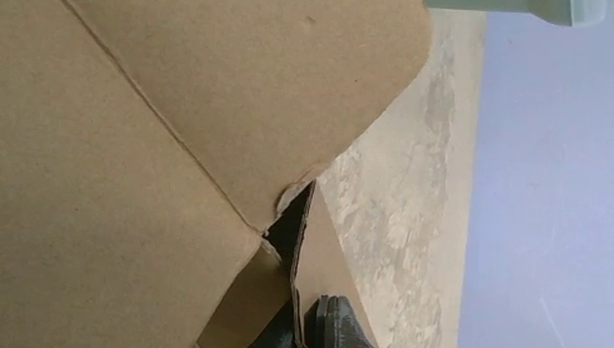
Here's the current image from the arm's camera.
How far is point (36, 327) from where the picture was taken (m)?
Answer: 0.076
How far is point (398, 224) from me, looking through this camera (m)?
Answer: 0.374
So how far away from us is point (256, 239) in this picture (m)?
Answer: 0.108
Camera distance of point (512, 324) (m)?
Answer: 0.590
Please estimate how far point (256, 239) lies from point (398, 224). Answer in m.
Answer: 0.278
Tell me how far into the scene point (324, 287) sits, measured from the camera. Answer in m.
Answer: 0.139
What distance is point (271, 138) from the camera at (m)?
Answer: 0.103
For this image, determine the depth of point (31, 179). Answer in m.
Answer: 0.076
